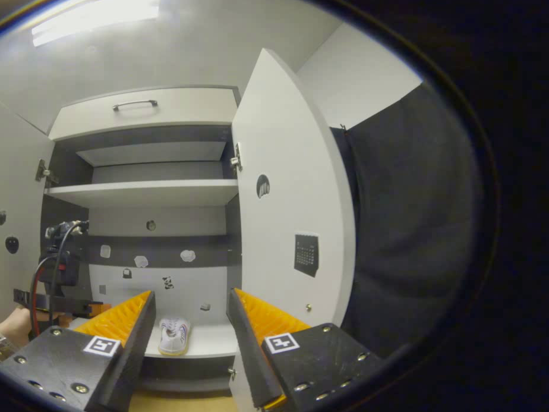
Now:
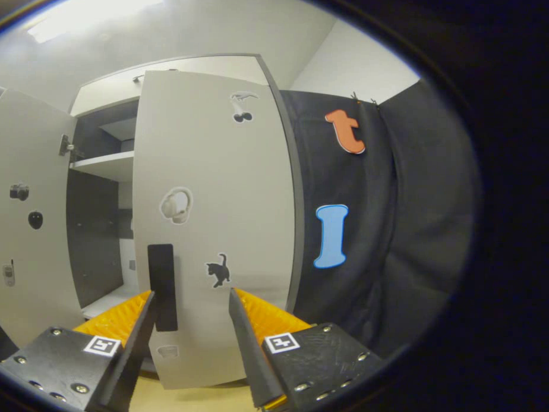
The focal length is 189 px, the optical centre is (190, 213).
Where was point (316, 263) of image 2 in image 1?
hidden
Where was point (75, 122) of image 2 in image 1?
[52, 146]
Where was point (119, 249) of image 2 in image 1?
[89, 275]
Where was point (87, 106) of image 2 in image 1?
[65, 130]
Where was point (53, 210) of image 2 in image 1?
[28, 236]
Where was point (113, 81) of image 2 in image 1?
[93, 106]
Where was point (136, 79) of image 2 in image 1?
[116, 107]
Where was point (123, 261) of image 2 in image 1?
[93, 286]
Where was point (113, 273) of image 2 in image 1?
[84, 298]
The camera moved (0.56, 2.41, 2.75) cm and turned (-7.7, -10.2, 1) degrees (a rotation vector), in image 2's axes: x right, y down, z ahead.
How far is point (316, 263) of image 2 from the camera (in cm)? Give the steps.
Match in image 1: hidden, so can't triangulate
Estimated depth ≈ 68.0 cm
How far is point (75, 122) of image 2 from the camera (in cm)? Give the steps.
Match in image 1: (52, 146)
Lens distortion: too large to triangulate
Estimated depth ≈ 38.9 cm
